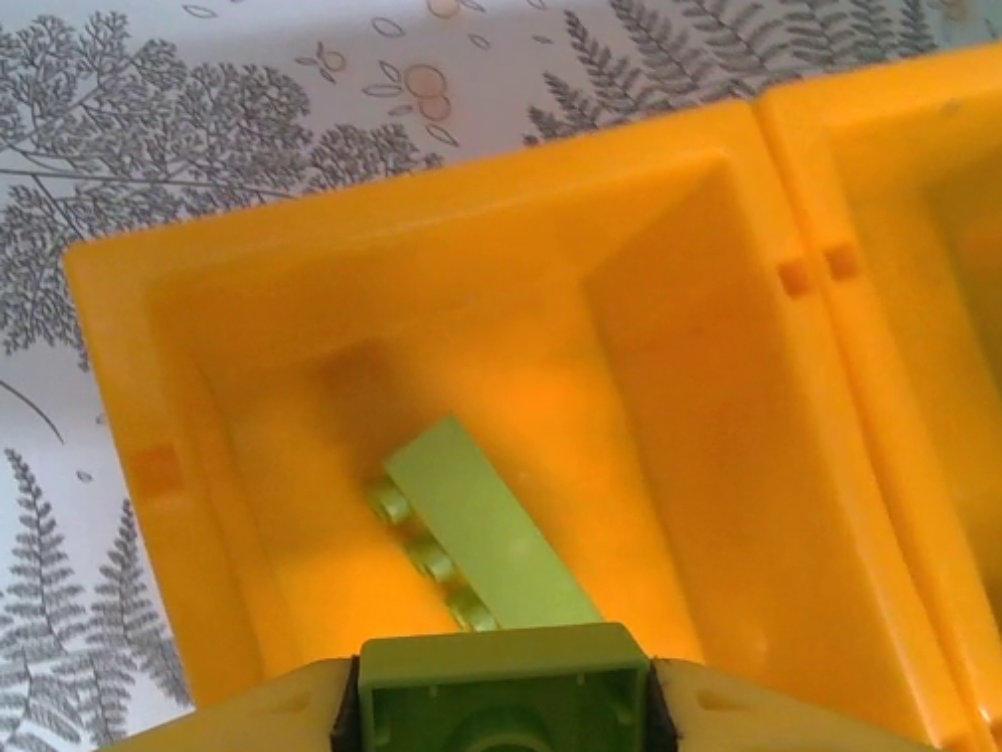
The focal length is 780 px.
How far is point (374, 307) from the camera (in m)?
0.170
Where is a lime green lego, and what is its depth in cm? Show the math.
Position in the image: (470, 536)
Endpoints: (434, 582), (527, 514)
Apparent size = √((527 - 434)² + (582 - 514)²) = 115 px
Actual size ≈ 2.4 cm
Distance = focal length · actual size / apparent size = 780 · 2.4 / 115 = 16.3 cm
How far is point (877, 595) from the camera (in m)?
0.135
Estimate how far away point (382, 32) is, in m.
0.210
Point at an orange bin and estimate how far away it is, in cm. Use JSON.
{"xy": [951, 182], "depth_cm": 23.3}
